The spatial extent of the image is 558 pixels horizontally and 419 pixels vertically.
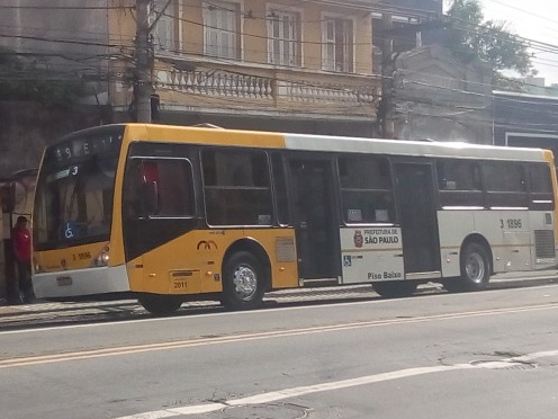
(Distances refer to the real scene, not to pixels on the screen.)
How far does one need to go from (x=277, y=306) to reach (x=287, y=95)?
349 inches

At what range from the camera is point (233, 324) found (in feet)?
45.5

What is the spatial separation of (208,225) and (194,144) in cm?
136

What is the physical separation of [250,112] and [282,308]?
8.23 m

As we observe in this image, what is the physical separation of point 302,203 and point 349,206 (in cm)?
115

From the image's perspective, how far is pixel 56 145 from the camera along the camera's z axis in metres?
16.1

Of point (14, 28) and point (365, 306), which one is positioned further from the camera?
point (14, 28)

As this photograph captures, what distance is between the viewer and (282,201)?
17391 millimetres

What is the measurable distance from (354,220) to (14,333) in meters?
7.31

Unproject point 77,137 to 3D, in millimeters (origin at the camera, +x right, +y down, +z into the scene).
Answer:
(-3246, -1148, 15701)

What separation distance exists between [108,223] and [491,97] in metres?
21.2

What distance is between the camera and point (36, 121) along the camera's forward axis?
72.2ft

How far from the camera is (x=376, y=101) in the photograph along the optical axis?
1059 inches

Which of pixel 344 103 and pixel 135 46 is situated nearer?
pixel 135 46

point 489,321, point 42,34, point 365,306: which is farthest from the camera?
point 42,34

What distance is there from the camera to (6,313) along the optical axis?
18.3 meters

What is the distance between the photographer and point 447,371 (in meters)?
10.3

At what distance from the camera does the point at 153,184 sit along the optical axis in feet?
50.2

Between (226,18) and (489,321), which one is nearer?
(489,321)

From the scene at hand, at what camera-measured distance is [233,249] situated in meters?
16.5

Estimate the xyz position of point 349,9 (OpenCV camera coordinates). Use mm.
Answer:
(1938, -5503, 26930)

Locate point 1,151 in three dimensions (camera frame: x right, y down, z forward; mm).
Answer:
(-6121, -1279, 21557)

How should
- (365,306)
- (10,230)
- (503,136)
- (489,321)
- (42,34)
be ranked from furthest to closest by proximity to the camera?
(503,136) → (42,34) → (10,230) → (365,306) → (489,321)
